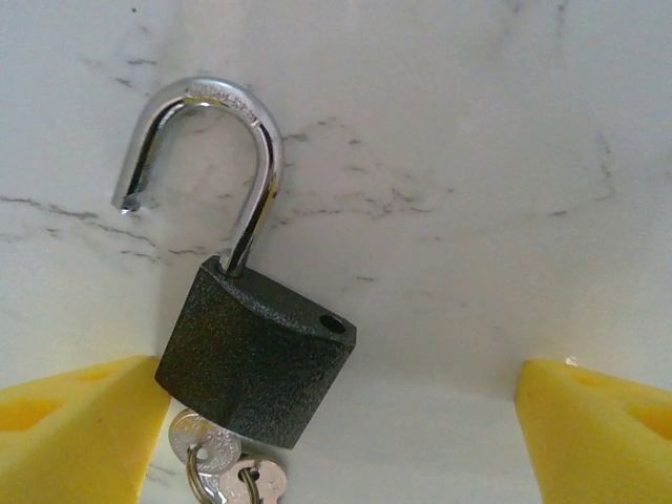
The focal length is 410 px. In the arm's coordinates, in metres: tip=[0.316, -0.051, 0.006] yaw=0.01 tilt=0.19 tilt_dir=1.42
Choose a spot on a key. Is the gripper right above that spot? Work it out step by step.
Key: at (269, 475)
Where the gripper would land: (338, 378)
Gap right in the picture ≈ -0.016 m
Gap up in the picture ≈ -0.026 m
Picture right, in the arm's axes = (cos(yaw), sin(yaw)) = (cos(0.01), sin(0.01)) = (1.000, 0.010)
Picture up, in the arm's axes = (-sin(yaw), cos(yaw)) = (-0.010, 1.000)
Move = gap right * picture right + gap up * picture up = -0.016 * (1.000, 0.010) + (-0.026) * (-0.010, 1.000) = (-0.016, -0.026) m
New position = tip + move = (0.316, -0.051) + (-0.016, -0.026) = (0.300, -0.077) m
Length of the move = sqrt((-0.016)^2 + (-0.026)^2) = 0.031 m
Lined up (within 0.02 m)? 0.031 >= 0.02, so no
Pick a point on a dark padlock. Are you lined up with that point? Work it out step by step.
Dark padlock: at (255, 354)
Where the gripper would land: (338, 378)
Gap right in the picture ≈ -0.016 m
Gap up in the picture ≈ 0.016 m
Picture right, in the arm's axes = (cos(yaw), sin(yaw)) = (cos(0.01), sin(0.01)) = (1.000, 0.010)
Picture up, in the arm's axes = (-sin(yaw), cos(yaw)) = (-0.010, 1.000)
Move = gap right * picture right + gap up * picture up = -0.016 * (1.000, 0.010) + 0.016 * (-0.010, 1.000) = (-0.016, 0.016) m
New position = tip + move = (0.316, -0.051) + (-0.016, 0.016) = (0.300, -0.035) m
Length of the move = sqrt((-0.016)^2 + 0.016^2) = 0.023 m
Lined up (within 0.02 m)? 0.023 >= 0.02, so no
